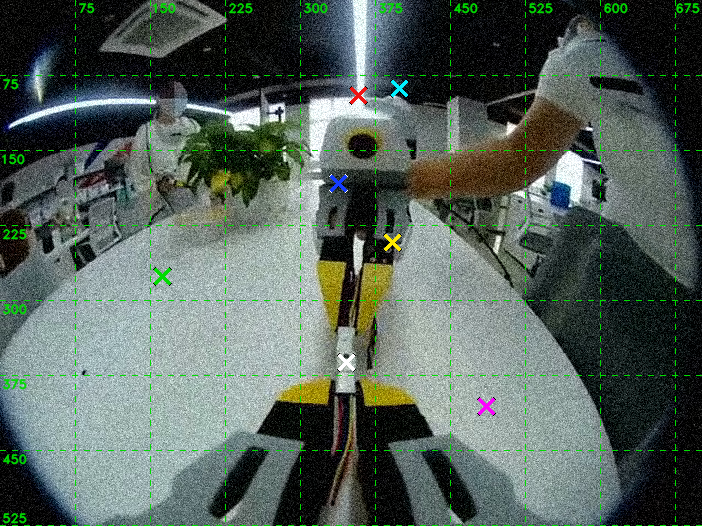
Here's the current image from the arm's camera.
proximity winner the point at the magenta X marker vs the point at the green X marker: the point at the magenta X marker
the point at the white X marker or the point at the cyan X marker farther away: the point at the cyan X marker
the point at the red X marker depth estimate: 169 inches
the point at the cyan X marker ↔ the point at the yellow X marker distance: 214 inches
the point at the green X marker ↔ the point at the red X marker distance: 226 inches
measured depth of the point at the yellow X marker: 7 inches
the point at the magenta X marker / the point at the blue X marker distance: 9 inches
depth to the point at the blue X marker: 8 inches
